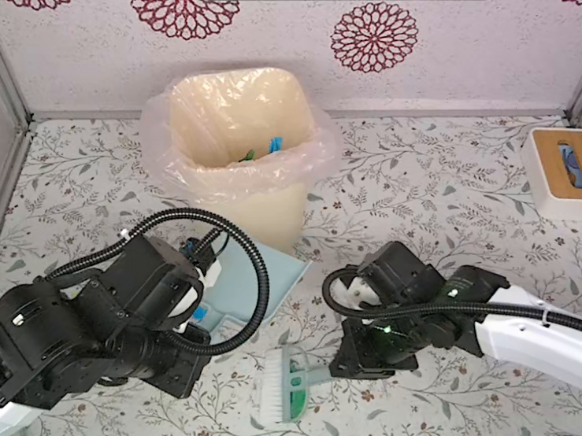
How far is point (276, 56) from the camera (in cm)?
117.2
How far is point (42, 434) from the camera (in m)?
0.836
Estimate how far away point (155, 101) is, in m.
0.909
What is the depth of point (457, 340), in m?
0.592
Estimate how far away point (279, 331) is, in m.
0.938
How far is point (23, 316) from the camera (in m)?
0.429
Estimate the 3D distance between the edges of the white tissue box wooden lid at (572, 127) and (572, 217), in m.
0.189
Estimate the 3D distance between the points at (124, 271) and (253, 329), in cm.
12.1
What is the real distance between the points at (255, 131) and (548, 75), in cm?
66.1
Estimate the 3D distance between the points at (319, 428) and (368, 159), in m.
0.523
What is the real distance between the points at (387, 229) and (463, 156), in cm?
24.6
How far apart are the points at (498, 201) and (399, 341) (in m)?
0.518
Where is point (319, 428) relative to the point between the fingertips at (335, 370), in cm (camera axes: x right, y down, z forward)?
-1.8, 9.8, 4.2
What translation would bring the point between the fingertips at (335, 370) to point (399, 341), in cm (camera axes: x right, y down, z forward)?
6.4, -7.2, -11.3
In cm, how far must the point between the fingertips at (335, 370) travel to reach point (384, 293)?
18.8
